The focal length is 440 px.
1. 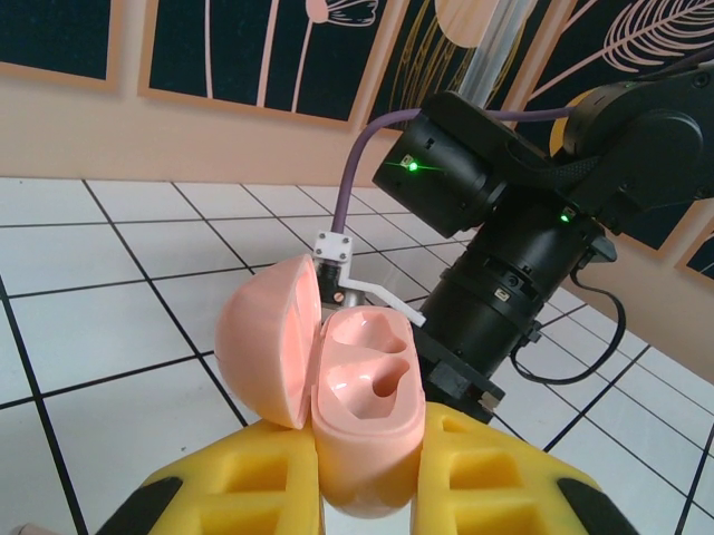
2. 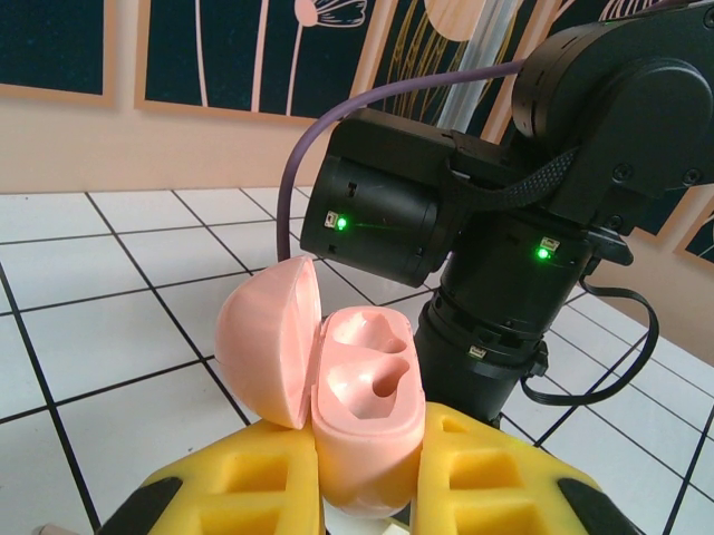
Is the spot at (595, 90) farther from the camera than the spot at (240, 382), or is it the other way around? spot at (595, 90)
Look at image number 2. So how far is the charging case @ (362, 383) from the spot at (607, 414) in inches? 17.4
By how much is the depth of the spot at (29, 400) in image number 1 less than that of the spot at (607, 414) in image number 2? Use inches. 7.0
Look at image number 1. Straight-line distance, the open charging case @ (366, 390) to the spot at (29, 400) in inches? 10.2
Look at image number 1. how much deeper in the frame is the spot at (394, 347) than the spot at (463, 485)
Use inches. 1.1
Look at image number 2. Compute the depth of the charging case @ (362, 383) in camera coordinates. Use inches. 3.4
